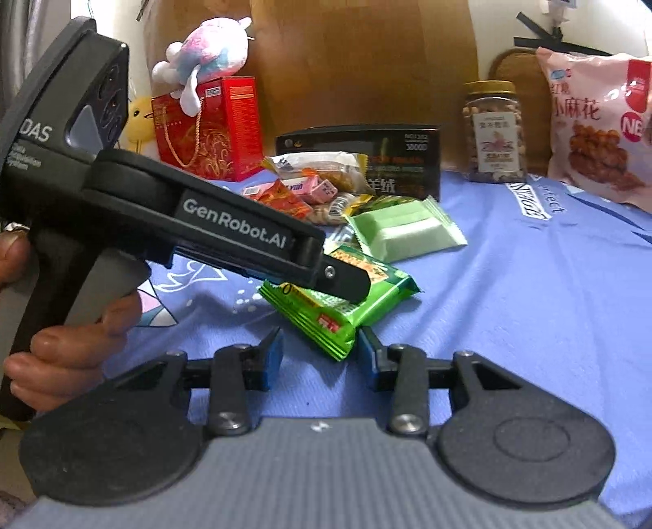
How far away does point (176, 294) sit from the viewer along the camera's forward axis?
22.5 centimetres

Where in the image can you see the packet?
[366, 302]

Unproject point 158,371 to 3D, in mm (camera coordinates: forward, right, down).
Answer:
(78, -48, 33)

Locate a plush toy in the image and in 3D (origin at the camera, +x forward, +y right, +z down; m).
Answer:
(207, 52), at (0.393, -0.183, -0.348)

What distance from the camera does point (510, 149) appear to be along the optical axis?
13.64 inches

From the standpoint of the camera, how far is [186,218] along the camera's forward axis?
0.258 feet

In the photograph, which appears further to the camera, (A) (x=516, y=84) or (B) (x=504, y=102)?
(A) (x=516, y=84)

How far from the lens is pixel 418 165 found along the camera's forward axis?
0.311m

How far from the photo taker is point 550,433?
41 millimetres

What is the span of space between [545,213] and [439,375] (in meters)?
0.276

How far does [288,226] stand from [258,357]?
45 millimetres

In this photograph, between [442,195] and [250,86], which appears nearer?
[442,195]

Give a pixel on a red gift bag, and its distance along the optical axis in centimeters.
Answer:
(203, 130), 49.2 centimeters

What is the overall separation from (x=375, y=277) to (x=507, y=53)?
487 millimetres

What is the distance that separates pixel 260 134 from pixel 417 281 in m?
0.482

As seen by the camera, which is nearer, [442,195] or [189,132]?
[442,195]

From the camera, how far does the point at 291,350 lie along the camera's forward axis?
157 mm

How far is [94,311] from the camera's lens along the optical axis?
0.094 meters

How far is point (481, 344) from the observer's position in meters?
0.146

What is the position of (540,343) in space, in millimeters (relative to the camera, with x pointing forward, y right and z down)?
(134, 126, 46)
